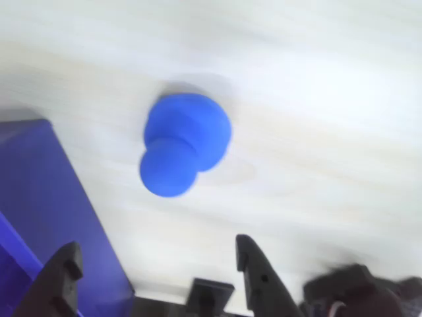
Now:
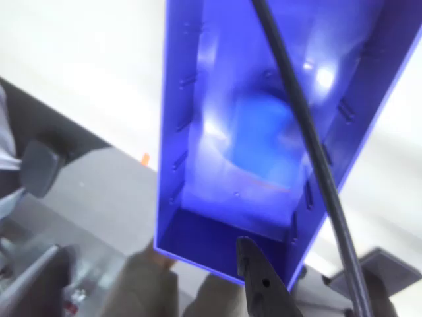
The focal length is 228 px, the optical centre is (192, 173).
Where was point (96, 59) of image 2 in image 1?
out of view
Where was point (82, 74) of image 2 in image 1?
out of view
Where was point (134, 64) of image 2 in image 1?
out of view
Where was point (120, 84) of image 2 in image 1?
out of view
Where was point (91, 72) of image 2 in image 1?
out of view
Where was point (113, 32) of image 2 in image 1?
out of view
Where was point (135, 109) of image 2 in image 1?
out of view
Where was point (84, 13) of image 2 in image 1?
out of view
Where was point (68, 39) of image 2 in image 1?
out of view
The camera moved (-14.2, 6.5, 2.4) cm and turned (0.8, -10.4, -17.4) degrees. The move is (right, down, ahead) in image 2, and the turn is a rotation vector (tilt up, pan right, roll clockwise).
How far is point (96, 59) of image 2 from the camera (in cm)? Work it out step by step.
Same point in image 1: out of view, so can't triangulate
Depth ≈ 23.6 cm
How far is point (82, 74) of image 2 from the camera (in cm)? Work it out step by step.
Same point in image 1: out of view, so can't triangulate
Depth ≈ 24.7 cm
